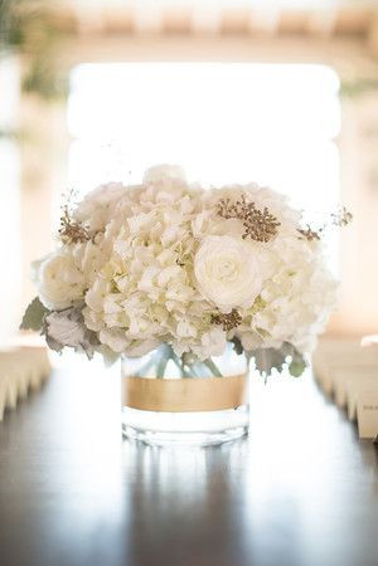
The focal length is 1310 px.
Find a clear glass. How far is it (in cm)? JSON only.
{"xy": [190, 418], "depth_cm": 126.3}
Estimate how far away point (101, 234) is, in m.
1.25
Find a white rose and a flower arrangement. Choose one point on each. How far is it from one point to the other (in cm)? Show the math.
White rose: at (227, 272), depth: about 118.0 cm
Flower arrangement: at (184, 274), depth: about 120.1 cm
Difference across the image: about 3.9 cm
Depth difference = 120.1 - 118.0 = 2.1 cm
Distance = sqrt(difference across the image^2 + depth difference^2) = sqrt(3.9^2 + 2.1^2) = 4.4 cm
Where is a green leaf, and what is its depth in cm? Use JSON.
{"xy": [34, 316], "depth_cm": 134.9}
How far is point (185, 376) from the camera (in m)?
1.27
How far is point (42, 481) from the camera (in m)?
1.13
